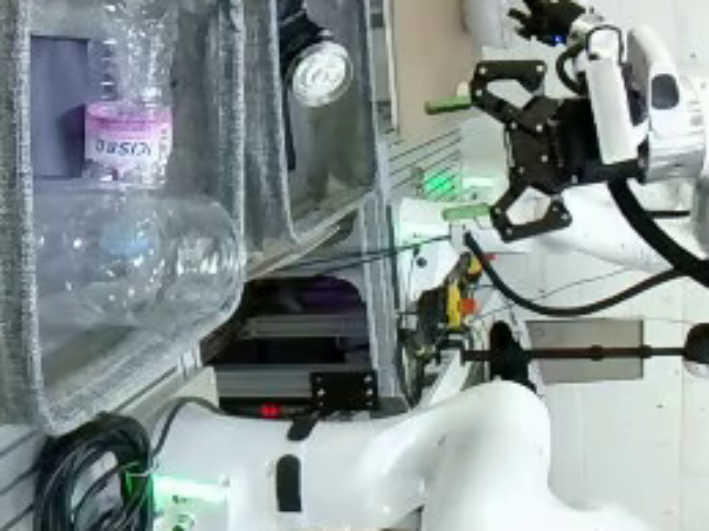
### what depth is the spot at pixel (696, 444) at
11.9 feet.

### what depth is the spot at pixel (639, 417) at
12.0 feet.

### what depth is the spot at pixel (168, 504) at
3.1 feet.

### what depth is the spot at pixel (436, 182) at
7.7 feet.

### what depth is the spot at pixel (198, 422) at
3.2 feet.

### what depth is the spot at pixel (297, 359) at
8.7 feet.

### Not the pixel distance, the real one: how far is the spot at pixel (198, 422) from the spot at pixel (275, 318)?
5.6 feet.

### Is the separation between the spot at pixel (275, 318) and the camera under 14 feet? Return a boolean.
True

